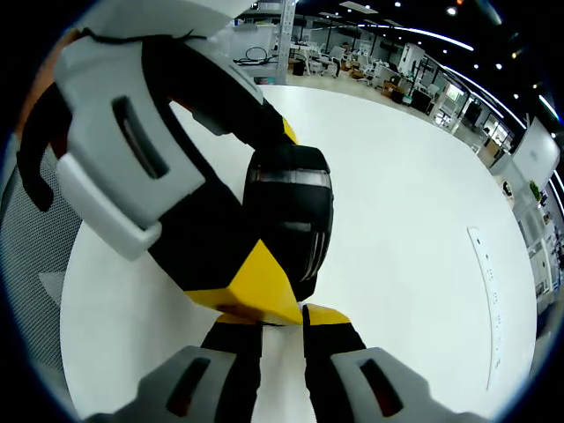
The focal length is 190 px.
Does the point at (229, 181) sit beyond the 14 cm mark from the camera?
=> yes
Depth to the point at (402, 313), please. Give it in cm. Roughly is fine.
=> 13
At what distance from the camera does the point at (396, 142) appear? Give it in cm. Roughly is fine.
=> 30
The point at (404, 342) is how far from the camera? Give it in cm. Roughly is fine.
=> 11
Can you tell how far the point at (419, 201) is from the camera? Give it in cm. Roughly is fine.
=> 21
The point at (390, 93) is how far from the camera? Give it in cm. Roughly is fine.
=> 300
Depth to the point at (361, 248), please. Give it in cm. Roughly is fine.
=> 16
